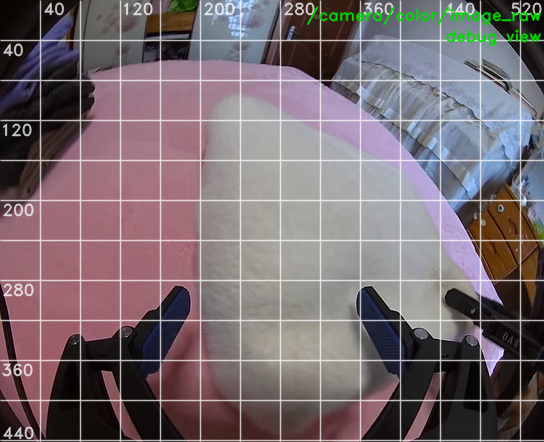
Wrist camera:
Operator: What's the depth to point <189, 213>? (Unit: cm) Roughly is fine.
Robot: 20 centimetres
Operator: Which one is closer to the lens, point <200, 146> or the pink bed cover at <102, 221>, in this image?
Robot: The pink bed cover at <102, 221>
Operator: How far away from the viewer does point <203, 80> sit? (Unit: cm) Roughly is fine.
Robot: 54 centimetres
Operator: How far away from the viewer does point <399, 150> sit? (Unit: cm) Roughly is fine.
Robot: 49 centimetres
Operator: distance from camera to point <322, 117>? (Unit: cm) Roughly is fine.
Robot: 48 centimetres
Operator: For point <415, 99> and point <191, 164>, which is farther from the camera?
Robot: Point <415, 99>
